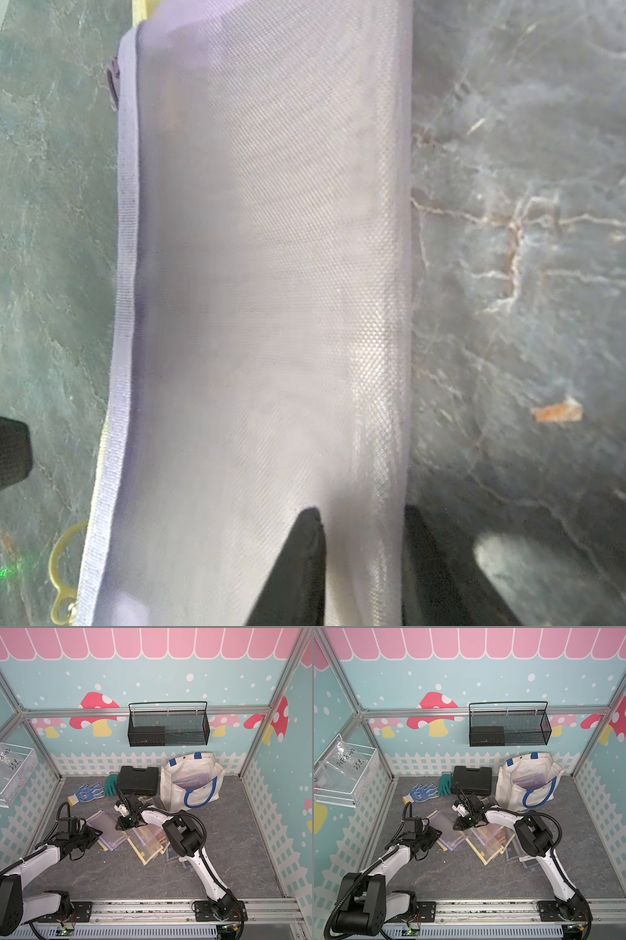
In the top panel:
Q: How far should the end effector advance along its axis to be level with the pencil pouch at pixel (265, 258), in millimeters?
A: About 47 millimeters, forward only.
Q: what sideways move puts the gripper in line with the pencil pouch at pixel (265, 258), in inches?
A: My estimate is 1.1 inches left.
